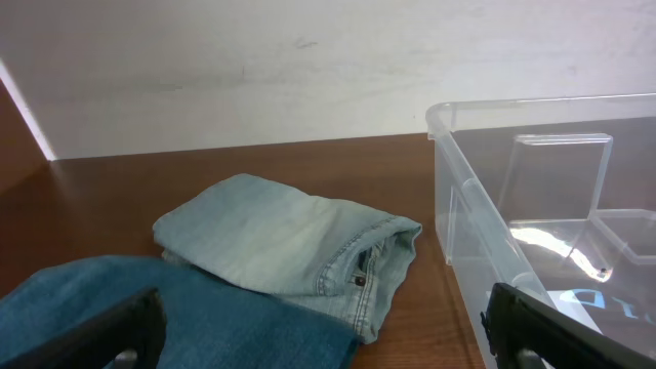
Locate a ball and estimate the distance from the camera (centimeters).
not visible
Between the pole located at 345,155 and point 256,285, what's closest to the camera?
not found
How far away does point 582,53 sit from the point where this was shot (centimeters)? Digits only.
55.0
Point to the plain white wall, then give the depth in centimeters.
256,62, 56.9 centimeters
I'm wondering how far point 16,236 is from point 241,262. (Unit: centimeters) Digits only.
35.9
